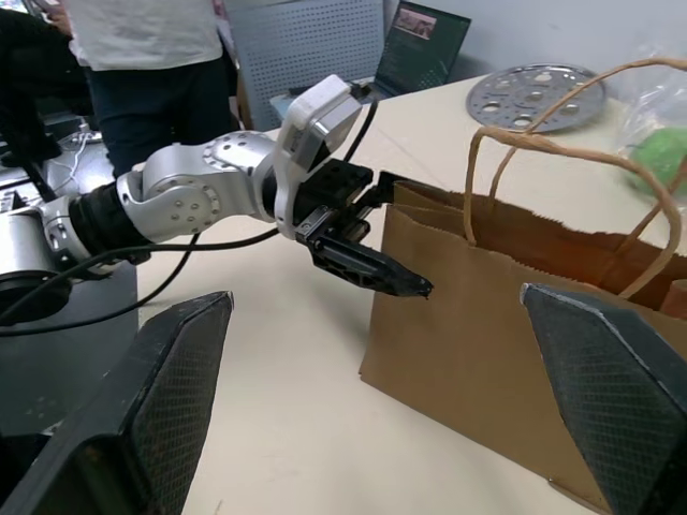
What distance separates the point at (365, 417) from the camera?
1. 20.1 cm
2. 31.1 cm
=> 2.
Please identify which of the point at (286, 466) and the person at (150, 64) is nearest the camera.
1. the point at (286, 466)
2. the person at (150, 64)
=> 1.
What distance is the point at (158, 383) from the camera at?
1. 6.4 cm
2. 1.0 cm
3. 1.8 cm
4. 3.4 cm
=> 1.
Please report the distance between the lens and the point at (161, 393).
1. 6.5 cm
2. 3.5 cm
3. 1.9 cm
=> 1.
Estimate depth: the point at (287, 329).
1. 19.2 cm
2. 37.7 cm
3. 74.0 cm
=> 2.
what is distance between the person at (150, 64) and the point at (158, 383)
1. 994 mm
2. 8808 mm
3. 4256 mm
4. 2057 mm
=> 1.
